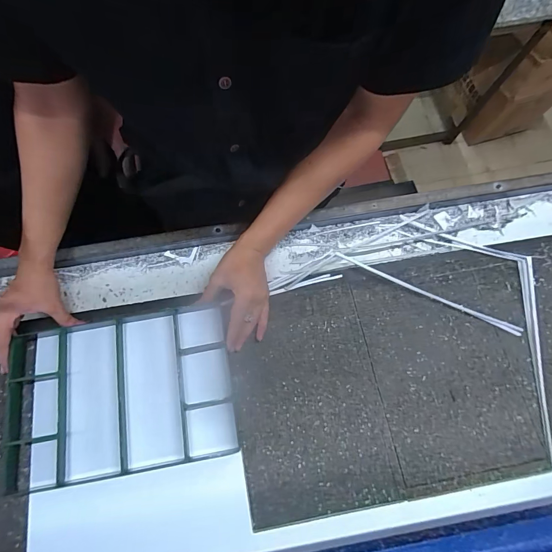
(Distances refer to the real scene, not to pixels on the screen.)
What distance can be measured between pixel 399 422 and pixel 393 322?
5.61 inches

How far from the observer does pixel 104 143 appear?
1.761 ft

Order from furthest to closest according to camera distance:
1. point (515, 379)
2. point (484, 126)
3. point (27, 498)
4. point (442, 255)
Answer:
point (484, 126) > point (442, 255) > point (515, 379) > point (27, 498)

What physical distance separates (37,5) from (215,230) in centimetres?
34.7

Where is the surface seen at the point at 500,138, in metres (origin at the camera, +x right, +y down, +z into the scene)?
(1.276, -0.785, 2.020)

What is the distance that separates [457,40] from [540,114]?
2.21 metres

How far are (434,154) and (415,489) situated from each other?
1986mm

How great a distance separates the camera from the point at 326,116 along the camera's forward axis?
0.36 metres

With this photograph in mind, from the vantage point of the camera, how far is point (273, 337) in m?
0.53

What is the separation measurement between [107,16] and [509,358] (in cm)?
68.7

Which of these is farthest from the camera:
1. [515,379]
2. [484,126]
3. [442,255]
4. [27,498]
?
[484,126]

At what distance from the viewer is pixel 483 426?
503mm

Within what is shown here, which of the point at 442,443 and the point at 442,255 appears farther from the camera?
the point at 442,255

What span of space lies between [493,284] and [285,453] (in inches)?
16.72

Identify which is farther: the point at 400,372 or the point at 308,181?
the point at 400,372

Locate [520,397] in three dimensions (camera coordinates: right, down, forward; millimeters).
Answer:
(351, 175, 519)

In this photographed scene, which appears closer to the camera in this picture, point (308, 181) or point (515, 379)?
point (308, 181)

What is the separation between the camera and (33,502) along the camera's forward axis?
1.450ft

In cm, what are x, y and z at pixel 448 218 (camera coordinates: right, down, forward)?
(31.2, -10.6, 64.1)

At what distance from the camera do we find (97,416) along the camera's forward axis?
477 mm

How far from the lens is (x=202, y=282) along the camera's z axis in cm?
57.9

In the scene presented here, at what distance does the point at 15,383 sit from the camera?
474 mm

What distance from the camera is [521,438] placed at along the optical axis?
50.0cm
